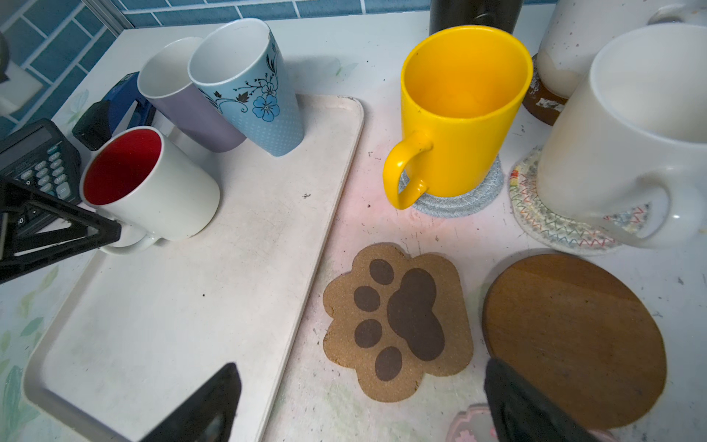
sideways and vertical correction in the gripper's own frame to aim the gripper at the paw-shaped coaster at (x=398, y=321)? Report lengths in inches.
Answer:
Right by 1.3 in, then down by 2.7 in.
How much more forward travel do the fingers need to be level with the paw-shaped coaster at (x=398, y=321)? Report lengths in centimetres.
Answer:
9.2 cm.
